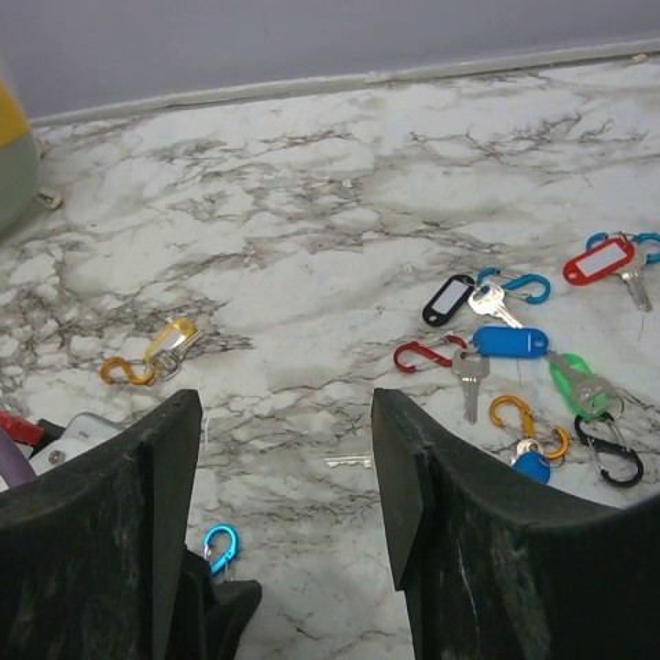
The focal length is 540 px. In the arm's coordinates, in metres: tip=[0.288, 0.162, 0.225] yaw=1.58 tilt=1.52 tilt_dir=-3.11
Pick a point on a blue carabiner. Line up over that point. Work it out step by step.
Blue carabiner: pixel (517, 281)
Spot straight below the gripper: (400, 570)
Gap right in the picture ≈ 0.108 m
Gap up in the picture ≈ 0.187 m
Picture right, in the arm's axes = (cos(yaw), sin(yaw)) = (cos(1.58), sin(1.58)) = (-0.009, 1.000)
Picture up, in the arm's axes = (-sin(yaw), cos(yaw)) = (-1.000, -0.009)
Move = gap right · picture right + gap up · picture up = 0.108 · (-0.009, 1.000) + 0.187 · (-1.000, -0.009) = (-0.188, 0.106) m
New position = tip + move = (0.288, 0.162) + (-0.188, 0.106) = (0.100, 0.268) m
Length of the move = √((-0.188)² + 0.106²) = 0.216 m
Lined up to begin with (within 0.02 m)? 0.216 ≥ 0.02, so no
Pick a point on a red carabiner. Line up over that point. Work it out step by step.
Red carabiner: pixel (413, 347)
Spot straight below the gripper: (400, 570)
Gap right in the picture ≈ 0.026 m
Gap up in the picture ≈ 0.146 m
Picture right, in the arm's axes = (cos(yaw), sin(yaw)) = (cos(1.58), sin(1.58)) = (-0.009, 1.000)
Picture up, in the arm's axes = (-sin(yaw), cos(yaw)) = (-1.000, -0.009)
Move = gap right · picture right + gap up · picture up = 0.026 · (-0.009, 1.000) + 0.146 · (-1.000, -0.009) = (-0.146, 0.025) m
New position = tip + move = (0.288, 0.162) + (-0.146, 0.025) = (0.142, 0.187) m
Length of the move = √((-0.146)² + 0.025²) = 0.148 m
Lined up to begin with (within 0.02 m)? 0.148 ≥ 0.02, so no
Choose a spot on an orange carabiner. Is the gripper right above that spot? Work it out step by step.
Orange carabiner: pixel (110, 363)
Spot straight below the gripper: (400, 570)
Gap right in the picture ≈ -0.226 m
Gap up in the picture ≈ 0.179 m
Picture right, in the arm's axes = (cos(yaw), sin(yaw)) = (cos(1.58), sin(1.58)) = (-0.009, 1.000)
Picture up, in the arm's axes = (-sin(yaw), cos(yaw)) = (-1.000, -0.009)
Move = gap right · picture right + gap up · picture up = -0.226 · (-0.009, 1.000) + 0.179 · (-1.000, -0.009) = (-0.177, -0.228) m
New position = tip + move = (0.288, 0.162) + (-0.177, -0.228) = (0.111, -0.066) m
Length of the move = √((-0.177)² + (-0.228)²) = 0.289 m
Lined up (within 0.02 m)? 0.289 ≥ 0.02, so no
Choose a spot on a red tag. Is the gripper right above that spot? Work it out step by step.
Red tag: pixel (612, 253)
Spot straight below the gripper: (400, 570)
Gap right in the picture ≈ 0.173 m
Gap up in the picture ≈ 0.192 m
Picture right, in the arm's axes = (cos(yaw), sin(yaw)) = (cos(1.58), sin(1.58)) = (-0.009, 1.000)
Picture up, in the arm's axes = (-sin(yaw), cos(yaw)) = (-1.000, -0.009)
Move = gap right · picture right + gap up · picture up = 0.173 · (-0.009, 1.000) + 0.192 · (-1.000, -0.009) = (-0.194, 0.171) m
New position = tip + move = (0.288, 0.162) + (-0.194, 0.171) = (0.094, 0.333) m
Length of the move = √((-0.194)² + 0.171²) = 0.259 m
Lined up (within 0.02 m)? 0.259 ≥ 0.02, so no
